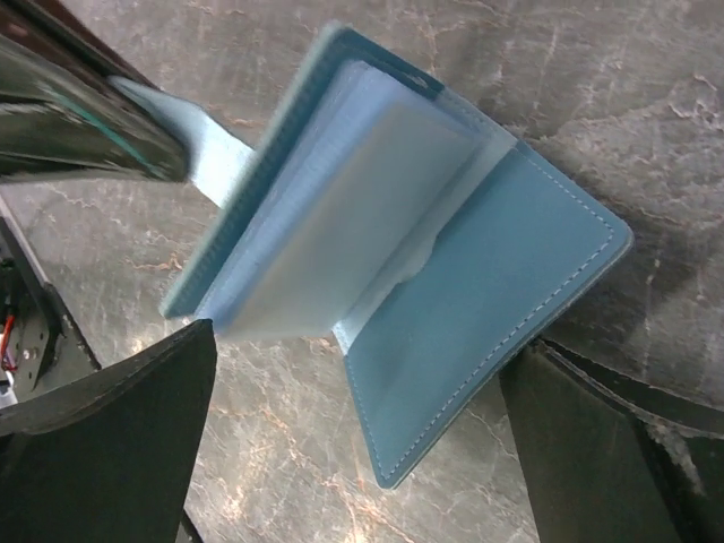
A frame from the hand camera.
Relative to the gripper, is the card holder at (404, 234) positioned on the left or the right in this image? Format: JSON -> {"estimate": "right"}
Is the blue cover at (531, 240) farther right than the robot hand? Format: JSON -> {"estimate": true}
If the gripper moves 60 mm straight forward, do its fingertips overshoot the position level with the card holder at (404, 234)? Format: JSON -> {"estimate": true}
